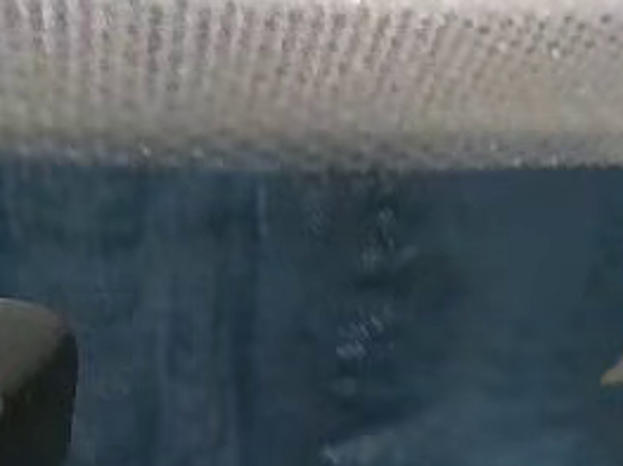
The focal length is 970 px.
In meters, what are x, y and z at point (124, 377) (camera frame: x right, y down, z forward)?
(-0.077, 0.059, 0.392)

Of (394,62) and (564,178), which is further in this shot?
(564,178)

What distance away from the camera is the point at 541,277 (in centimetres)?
42.7

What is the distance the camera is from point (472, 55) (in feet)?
1.09

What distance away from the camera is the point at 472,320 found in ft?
1.40

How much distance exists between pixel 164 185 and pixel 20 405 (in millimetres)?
269

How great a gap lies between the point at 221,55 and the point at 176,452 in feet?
0.61

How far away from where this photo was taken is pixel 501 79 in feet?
1.14

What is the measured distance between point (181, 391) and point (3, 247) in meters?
0.10

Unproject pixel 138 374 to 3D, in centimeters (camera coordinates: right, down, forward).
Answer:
(-7.1, 5.8, 39.3)

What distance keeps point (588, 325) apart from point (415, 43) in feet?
0.63

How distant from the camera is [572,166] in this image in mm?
396

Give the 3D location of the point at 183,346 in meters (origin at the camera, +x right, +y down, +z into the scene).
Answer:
(-0.052, 0.046, 0.389)

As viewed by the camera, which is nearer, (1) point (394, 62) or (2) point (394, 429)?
(1) point (394, 62)

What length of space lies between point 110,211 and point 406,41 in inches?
4.80

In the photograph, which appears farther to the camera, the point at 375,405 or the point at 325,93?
the point at 375,405

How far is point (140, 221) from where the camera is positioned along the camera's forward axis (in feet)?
1.17

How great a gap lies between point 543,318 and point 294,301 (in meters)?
0.12

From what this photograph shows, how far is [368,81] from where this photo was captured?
0.33 m

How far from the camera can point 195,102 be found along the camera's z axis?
321 mm

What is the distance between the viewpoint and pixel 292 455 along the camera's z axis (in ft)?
1.41
